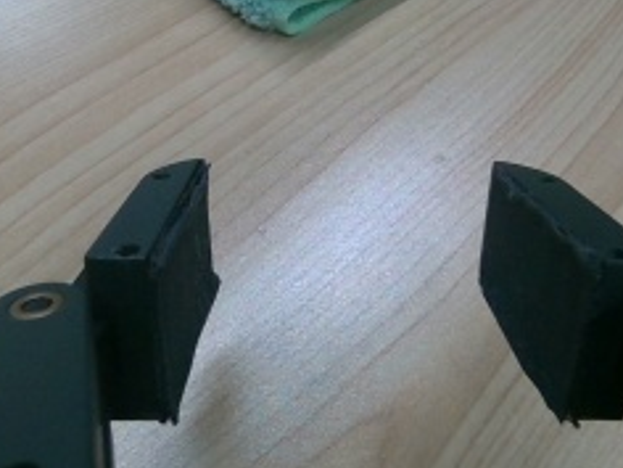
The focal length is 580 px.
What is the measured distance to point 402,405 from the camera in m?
0.13

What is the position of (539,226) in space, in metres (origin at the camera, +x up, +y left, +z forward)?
(0.001, -0.031, 0.077)

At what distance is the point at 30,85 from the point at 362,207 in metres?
0.11

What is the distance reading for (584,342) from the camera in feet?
0.22

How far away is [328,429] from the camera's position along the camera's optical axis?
0.12 metres

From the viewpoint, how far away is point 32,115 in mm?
164

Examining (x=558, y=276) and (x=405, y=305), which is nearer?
(x=558, y=276)

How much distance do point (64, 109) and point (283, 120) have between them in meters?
0.06

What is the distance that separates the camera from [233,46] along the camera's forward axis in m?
0.18

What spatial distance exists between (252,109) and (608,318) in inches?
4.91

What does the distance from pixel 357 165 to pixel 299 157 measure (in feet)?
0.05

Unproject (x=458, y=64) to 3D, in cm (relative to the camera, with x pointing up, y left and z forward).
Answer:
(5.5, -4.8, 18.4)

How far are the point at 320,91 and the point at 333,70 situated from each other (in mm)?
10

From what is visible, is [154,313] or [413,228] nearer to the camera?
[154,313]

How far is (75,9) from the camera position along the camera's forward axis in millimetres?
188

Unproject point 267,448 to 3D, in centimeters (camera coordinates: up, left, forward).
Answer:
(-4.5, 0.9, 12.2)

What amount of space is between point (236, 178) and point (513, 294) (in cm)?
8.9

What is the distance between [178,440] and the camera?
4.78 inches

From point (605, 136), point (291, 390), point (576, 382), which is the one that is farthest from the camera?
point (605, 136)

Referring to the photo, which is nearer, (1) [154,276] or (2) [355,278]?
(1) [154,276]

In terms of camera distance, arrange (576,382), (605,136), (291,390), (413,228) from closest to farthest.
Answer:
(576,382)
(291,390)
(413,228)
(605,136)

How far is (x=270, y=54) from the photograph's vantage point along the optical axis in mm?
182

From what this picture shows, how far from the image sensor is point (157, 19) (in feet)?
0.62
